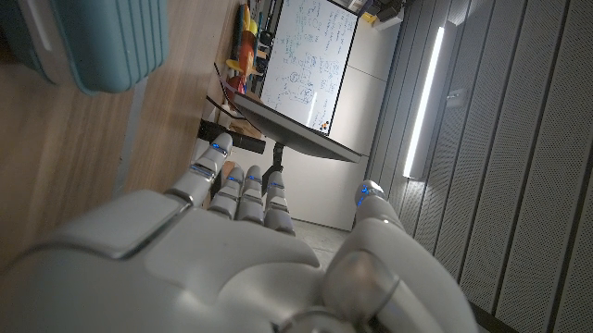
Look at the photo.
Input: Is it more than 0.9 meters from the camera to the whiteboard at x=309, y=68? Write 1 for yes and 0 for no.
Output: 1
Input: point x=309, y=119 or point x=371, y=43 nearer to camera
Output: point x=309, y=119
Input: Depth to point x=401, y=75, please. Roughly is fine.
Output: approx. 2.2 meters
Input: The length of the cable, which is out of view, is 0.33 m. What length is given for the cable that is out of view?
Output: 0.33 m
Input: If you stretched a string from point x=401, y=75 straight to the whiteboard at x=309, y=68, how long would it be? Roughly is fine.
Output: approx. 1.0 meters
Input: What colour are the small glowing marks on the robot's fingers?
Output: Blue
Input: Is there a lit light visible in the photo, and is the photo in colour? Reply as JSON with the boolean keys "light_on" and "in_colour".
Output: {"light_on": true, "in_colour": true}
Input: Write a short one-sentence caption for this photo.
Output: A robot hand reaches out in a room, seen from a camera on its wrist.
